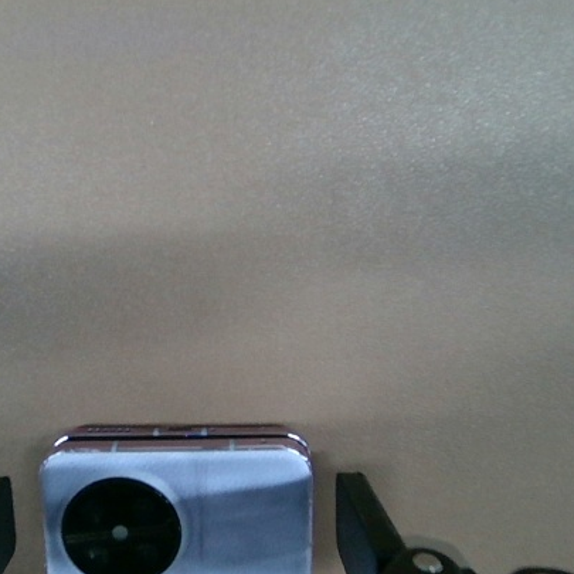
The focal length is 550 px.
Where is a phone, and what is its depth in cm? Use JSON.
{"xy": [177, 523], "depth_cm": 14.2}
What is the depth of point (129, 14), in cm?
14.3
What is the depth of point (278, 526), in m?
0.143
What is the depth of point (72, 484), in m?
0.142
